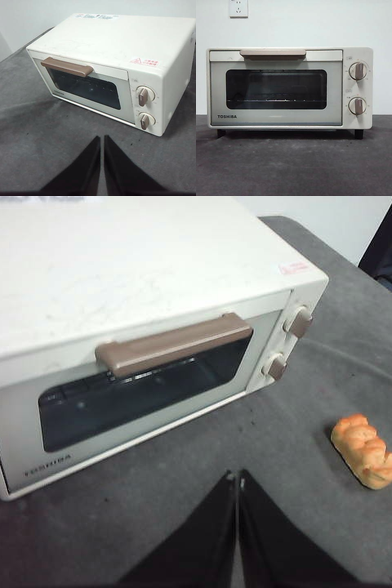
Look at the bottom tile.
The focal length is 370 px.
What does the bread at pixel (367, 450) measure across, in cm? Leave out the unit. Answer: 6
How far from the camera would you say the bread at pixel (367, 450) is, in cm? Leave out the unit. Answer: 49
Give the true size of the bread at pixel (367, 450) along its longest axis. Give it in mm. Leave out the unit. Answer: 106
